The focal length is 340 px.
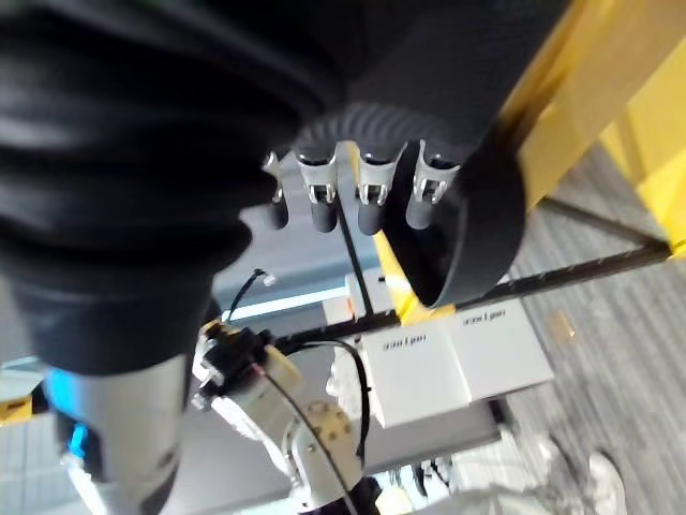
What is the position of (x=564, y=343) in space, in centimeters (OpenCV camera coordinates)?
(77.3, 22.8, 111.0)

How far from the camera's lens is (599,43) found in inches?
6.22

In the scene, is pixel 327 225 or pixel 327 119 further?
pixel 327 225

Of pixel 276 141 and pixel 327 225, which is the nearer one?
pixel 276 141

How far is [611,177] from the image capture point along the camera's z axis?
85.5 cm

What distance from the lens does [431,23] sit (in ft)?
0.22

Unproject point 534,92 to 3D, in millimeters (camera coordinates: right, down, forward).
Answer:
(112, -98, 184)

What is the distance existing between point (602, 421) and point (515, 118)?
47.50 inches

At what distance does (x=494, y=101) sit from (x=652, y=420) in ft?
3.94

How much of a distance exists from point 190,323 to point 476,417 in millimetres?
1513

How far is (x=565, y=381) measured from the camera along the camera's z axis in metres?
1.13

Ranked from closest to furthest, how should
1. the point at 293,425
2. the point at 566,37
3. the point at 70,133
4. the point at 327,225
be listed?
the point at 70,133
the point at 566,37
the point at 327,225
the point at 293,425

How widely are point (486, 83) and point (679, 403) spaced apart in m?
1.14

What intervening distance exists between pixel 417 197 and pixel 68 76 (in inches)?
5.92

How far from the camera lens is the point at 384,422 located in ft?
3.87

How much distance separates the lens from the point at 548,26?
0.07 metres

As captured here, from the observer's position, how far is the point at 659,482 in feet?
2.86

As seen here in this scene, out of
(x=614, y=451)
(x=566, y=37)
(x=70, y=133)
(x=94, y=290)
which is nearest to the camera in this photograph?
(x=70, y=133)

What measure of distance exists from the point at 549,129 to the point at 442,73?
0.17 metres

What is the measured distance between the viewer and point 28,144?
0.220 ft

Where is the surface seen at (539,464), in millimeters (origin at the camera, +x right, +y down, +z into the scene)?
(821, 733, 1312)

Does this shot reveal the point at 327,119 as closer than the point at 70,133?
No

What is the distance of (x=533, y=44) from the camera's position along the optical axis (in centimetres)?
7.7
